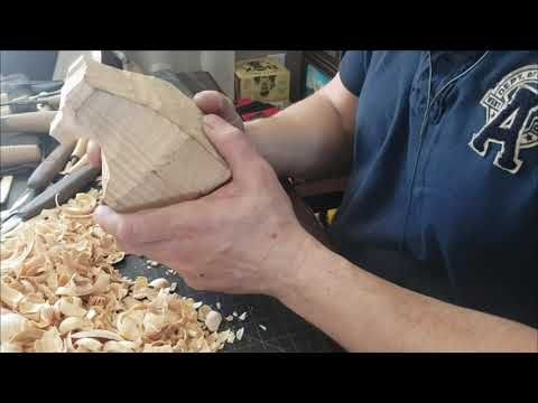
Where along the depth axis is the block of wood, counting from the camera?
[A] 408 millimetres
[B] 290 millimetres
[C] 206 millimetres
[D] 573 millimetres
[D] 573 millimetres
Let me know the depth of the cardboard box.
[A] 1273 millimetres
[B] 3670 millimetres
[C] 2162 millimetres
[A] 1273 millimetres
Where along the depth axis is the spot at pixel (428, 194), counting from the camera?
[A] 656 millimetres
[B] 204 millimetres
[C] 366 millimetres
[A] 656 millimetres
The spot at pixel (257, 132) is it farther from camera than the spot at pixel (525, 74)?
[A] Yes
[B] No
[A] Yes
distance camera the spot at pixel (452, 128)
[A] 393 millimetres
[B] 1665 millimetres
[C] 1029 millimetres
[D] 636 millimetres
[D] 636 millimetres
